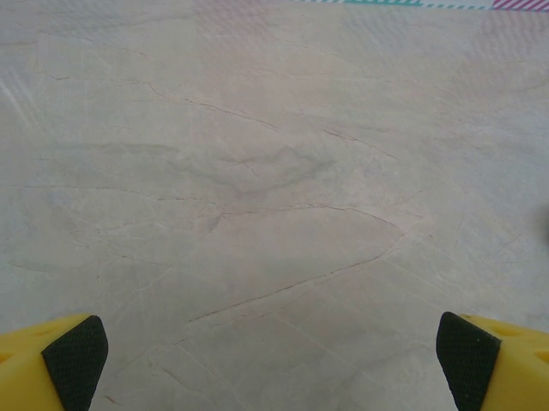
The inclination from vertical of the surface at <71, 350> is 4 deg.
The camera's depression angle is 53 deg.
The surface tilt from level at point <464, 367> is 88 deg.
